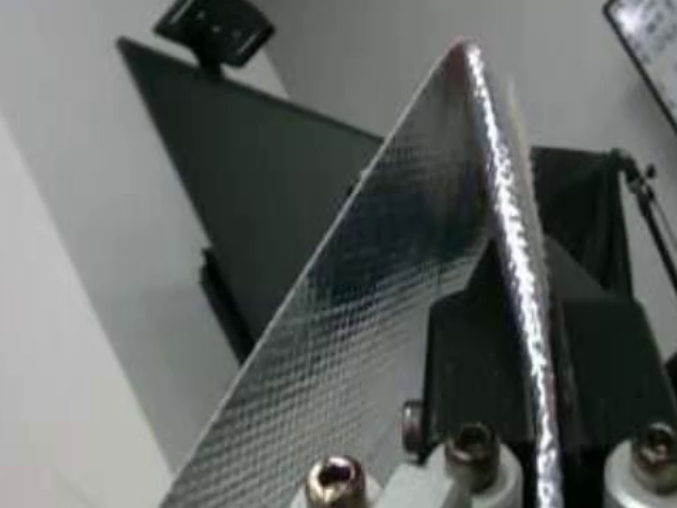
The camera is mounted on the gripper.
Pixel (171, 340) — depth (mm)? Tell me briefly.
The picture puts pixel (171, 340) at a depth of 1061 millimetres.
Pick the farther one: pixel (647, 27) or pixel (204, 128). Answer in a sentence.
Of the pair pixel (647, 27) and pixel (204, 128), the one farther out is pixel (647, 27).
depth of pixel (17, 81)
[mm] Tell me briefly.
The picture puts pixel (17, 81) at a depth of 1093 millimetres.
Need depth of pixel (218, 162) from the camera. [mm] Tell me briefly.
From the lens, pixel (218, 162) is about 957 millimetres away.
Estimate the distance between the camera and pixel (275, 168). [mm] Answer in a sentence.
The estimated depth of pixel (275, 168) from the camera is 1091 millimetres.
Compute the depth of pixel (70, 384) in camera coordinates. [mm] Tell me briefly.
The picture puts pixel (70, 384) at a depth of 989 millimetres.
